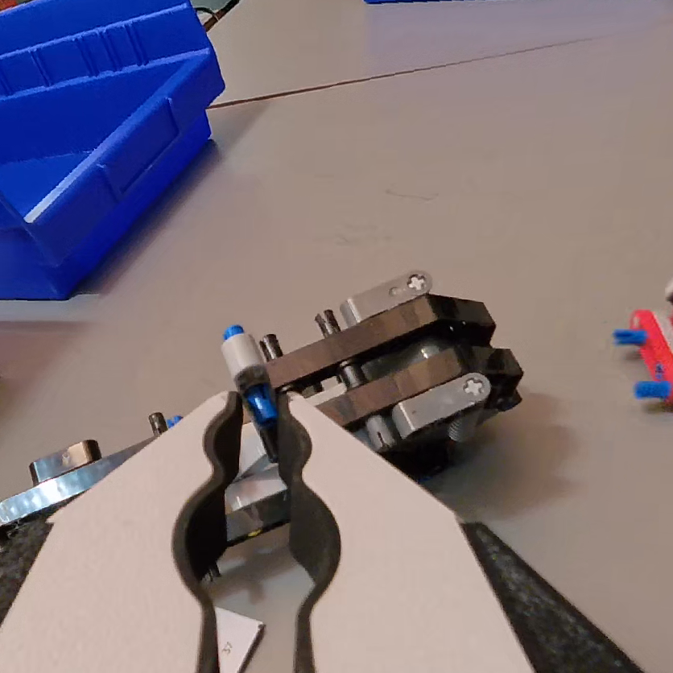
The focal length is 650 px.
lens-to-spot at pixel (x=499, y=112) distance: 40.1 cm
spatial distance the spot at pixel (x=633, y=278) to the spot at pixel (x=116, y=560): 23.2 cm
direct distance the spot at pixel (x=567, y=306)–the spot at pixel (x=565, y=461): 7.5 cm
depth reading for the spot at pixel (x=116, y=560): 8.2 cm
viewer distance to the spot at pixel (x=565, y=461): 20.3 cm
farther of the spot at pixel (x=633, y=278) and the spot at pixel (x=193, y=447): the spot at pixel (x=633, y=278)
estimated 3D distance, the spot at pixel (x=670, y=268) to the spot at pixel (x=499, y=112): 17.0 cm
